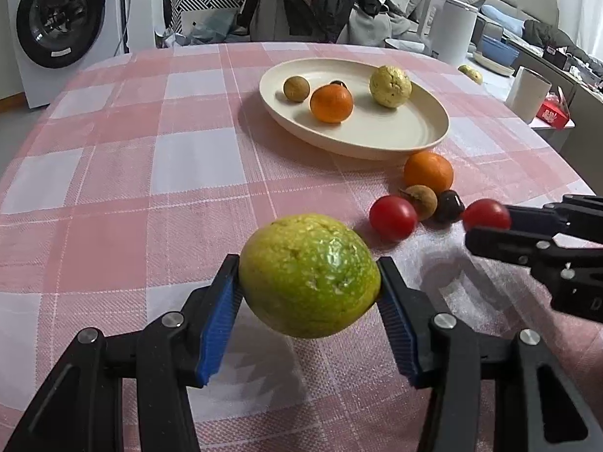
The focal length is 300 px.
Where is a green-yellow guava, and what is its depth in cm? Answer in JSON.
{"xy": [310, 276], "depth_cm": 9.4}
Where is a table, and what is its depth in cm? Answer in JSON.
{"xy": [122, 181], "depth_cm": 24.1}
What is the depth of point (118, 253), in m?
0.19
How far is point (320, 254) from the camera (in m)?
0.10
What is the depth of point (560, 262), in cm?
10.9
